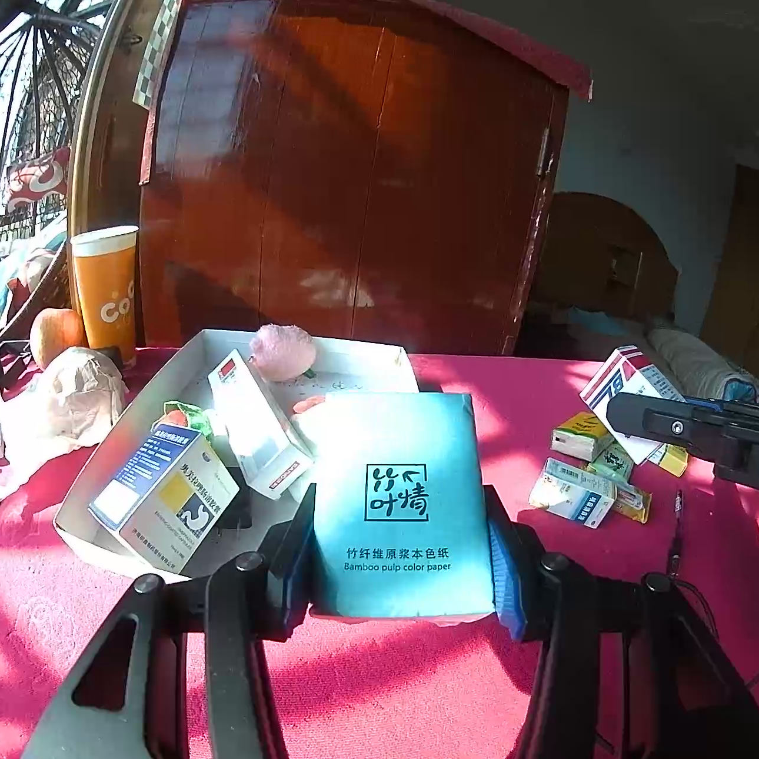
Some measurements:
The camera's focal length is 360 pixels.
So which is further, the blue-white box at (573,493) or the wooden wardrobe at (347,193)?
The wooden wardrobe, it's more distant.
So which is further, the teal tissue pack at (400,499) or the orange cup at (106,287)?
The orange cup, it's more distant.
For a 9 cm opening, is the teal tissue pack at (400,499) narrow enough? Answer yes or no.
Yes
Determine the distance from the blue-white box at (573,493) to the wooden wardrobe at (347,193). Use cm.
It comes to 40 cm.
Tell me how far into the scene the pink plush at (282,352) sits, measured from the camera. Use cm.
It's 36 cm away.
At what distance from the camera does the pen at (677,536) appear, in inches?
It's roughly 10 in from the lens.
